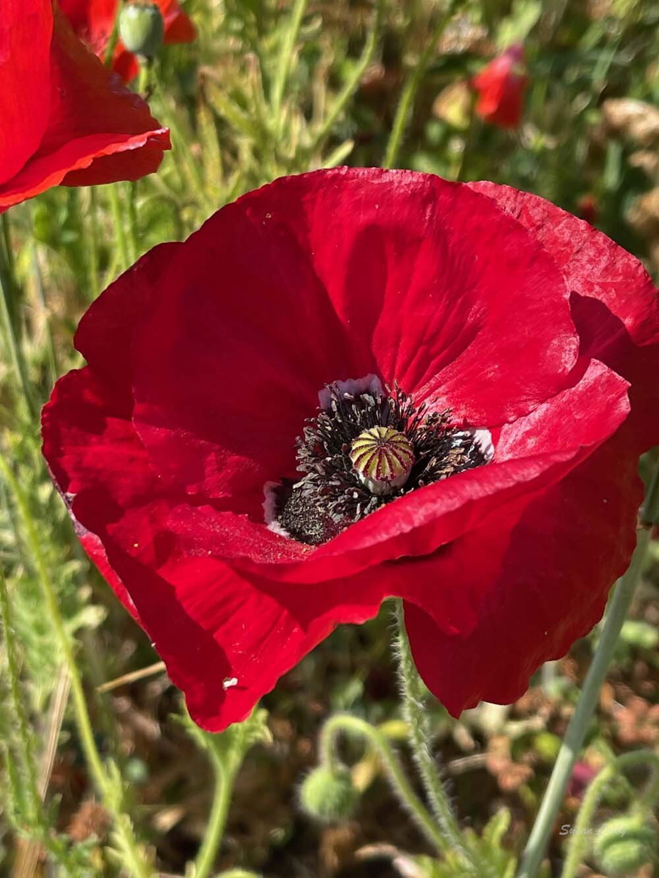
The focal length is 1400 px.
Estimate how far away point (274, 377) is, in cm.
20.3
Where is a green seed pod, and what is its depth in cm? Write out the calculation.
Pixel: (329, 794)
Opposite edges: (300, 794), (358, 795)
Span in pixels = sqrt((358 - 300)**2 + (795 - 794)**2) = 58 px
True span ~ 1.0 cm
Depth = focal length * true span / span in pixels = 1400 * 1.0 / 58 = 24.1 cm
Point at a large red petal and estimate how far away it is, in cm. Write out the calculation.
Pixel: (265, 614)
Opposite edges: (97, 561), (607, 535)
Span in pixels = sqrt((607 - 97)**2 + (561 - 535)**2) = 511 px
True span ~ 6.3 cm
Depth = focal length * true span / span in pixels = 1400 * 6.3 / 511 = 17.3 cm
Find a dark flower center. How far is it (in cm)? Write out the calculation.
Pixel: (366, 460)
Opposite edges: (273, 508), (449, 419)
Span in pixels = sqrt((449 - 273)**2 + (508 - 419)**2) = 197 px
True span ~ 2.9 cm
Depth = focal length * true span / span in pixels = 1400 * 2.9 / 197 = 20.6 cm
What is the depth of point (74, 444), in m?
0.182
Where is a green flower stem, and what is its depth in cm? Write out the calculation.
Pixel: (424, 740)
Opposite edges: (397, 598), (471, 867)
Span in pixels = sqrt((471 - 397)**2 + (867 - 598)**2) = 279 px
True span ~ 3.9 cm
Depth = focal length * true span / span in pixels = 1400 * 3.9 / 279 = 19.6 cm
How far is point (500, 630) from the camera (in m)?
0.171
